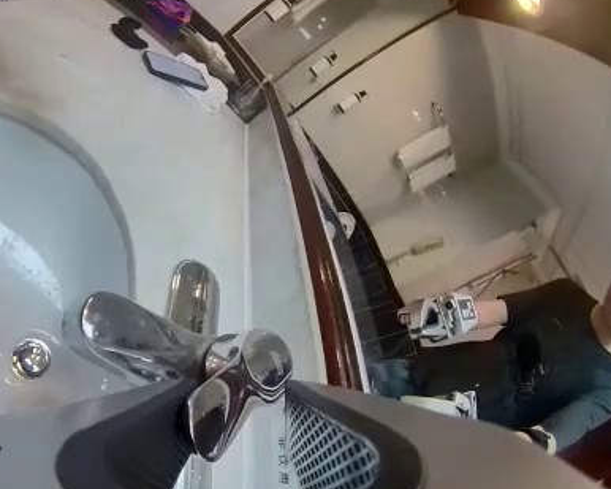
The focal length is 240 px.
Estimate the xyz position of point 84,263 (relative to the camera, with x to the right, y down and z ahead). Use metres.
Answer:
(-0.194, 0.015, 0.152)

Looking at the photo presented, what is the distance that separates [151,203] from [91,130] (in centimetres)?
12.2

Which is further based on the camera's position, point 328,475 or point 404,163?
point 404,163

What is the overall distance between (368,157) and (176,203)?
1426mm

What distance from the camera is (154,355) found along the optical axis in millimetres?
107

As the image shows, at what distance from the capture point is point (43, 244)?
124 mm

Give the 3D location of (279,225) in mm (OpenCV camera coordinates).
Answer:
(-40, -30, 368)

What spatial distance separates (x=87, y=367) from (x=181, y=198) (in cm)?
24.1

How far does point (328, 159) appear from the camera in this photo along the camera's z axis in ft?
4.888

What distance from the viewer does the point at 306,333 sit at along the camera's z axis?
24.8 cm

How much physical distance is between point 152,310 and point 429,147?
1.685 metres

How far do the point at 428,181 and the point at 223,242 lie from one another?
165.5cm

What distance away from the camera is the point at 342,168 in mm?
1545

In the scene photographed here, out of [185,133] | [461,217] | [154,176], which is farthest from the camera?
[461,217]

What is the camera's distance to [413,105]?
126.1cm

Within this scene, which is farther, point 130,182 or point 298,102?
point 298,102

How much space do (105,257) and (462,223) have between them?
75.37 inches

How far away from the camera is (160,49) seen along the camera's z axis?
43.9cm

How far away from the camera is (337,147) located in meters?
1.429

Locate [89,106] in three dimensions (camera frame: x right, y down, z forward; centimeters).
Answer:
(-26.4, -18.9, 20.3)

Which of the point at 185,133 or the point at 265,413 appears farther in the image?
the point at 185,133

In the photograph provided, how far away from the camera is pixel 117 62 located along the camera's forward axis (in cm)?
28.5

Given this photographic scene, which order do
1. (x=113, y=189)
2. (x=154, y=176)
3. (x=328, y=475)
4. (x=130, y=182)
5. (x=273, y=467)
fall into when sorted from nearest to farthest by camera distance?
1. (x=328, y=475)
2. (x=273, y=467)
3. (x=113, y=189)
4. (x=130, y=182)
5. (x=154, y=176)
